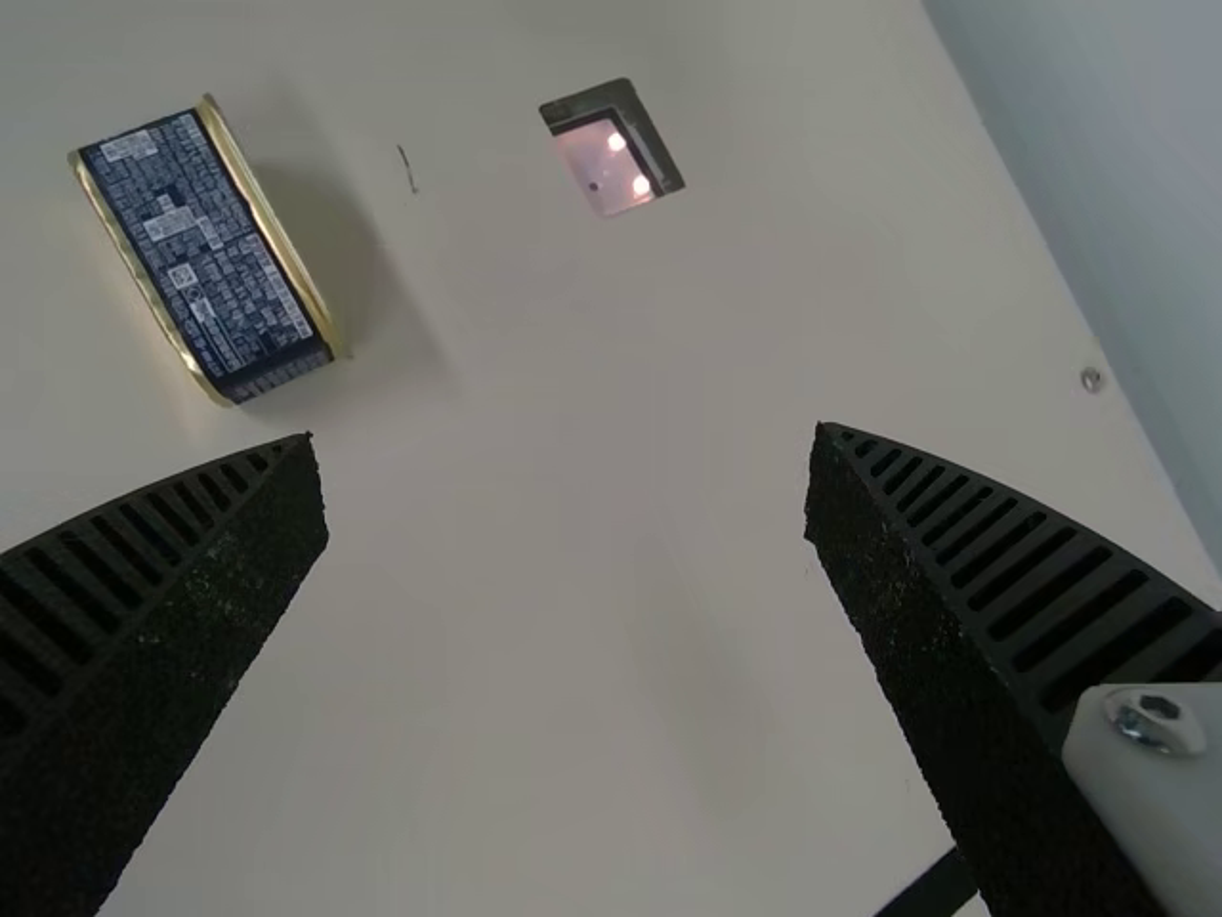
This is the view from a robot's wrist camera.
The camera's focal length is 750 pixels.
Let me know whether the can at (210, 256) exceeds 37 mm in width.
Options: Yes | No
Yes
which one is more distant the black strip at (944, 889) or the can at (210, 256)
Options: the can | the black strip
the black strip
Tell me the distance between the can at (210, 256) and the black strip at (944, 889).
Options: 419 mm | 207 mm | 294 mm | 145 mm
419 mm
